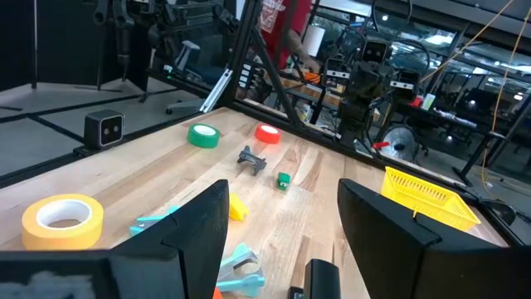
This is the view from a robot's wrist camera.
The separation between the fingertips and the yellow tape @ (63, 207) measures 25.9 centimeters.
